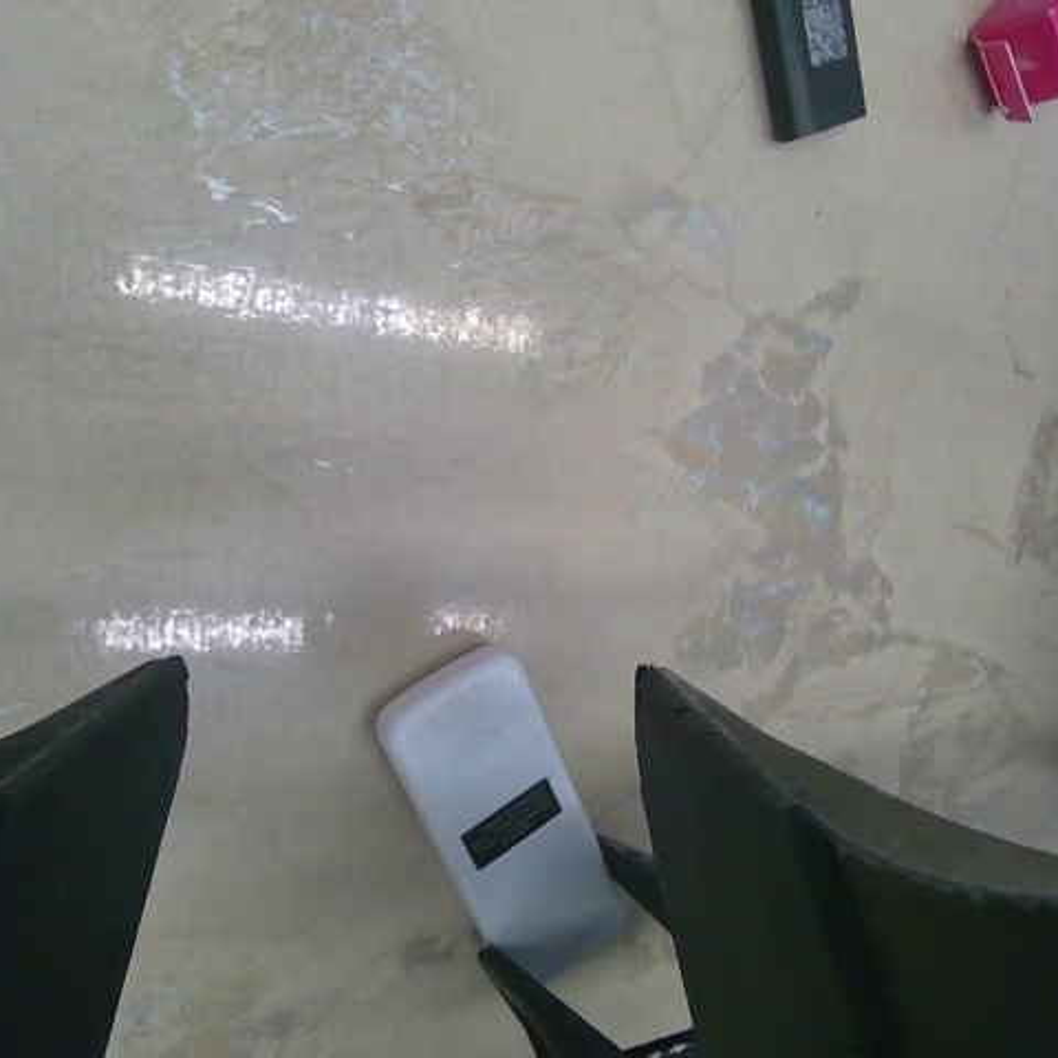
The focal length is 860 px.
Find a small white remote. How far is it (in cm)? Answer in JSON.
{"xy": [468, 739], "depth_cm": 28.8}
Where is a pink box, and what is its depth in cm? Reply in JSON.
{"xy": [1041, 49], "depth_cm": 33.8}
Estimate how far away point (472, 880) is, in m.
0.298
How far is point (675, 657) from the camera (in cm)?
34.4
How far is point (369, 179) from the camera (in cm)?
25.8
